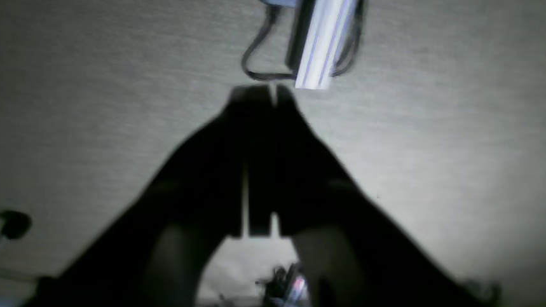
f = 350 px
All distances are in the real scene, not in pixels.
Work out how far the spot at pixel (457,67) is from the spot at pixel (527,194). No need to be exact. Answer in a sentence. They're about 64 cm apart.
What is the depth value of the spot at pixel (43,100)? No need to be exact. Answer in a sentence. Its depth is about 73 cm.
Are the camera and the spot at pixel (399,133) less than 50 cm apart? No
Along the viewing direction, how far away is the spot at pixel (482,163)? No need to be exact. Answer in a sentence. I'd say 104 cm.
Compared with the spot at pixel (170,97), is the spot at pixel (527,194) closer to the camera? No
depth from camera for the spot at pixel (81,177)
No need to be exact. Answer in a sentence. I'd estimate 90 cm.
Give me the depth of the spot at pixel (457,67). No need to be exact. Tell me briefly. Around 80 cm.
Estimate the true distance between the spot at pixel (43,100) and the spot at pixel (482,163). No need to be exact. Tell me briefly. Just about 117 cm.
